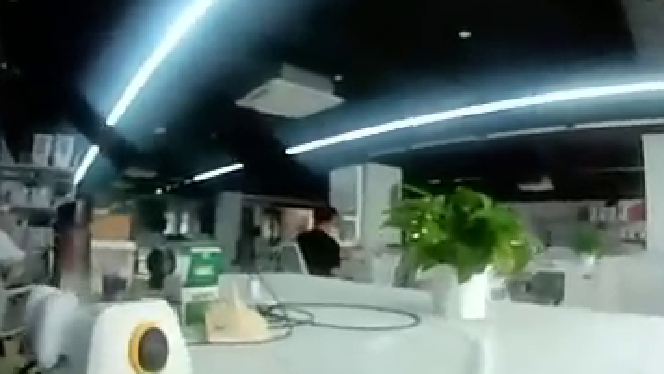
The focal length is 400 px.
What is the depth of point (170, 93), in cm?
393.9
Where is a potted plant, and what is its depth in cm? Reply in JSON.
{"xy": [462, 237], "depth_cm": 84.7}
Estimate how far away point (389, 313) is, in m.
0.992
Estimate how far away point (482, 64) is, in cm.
316.7
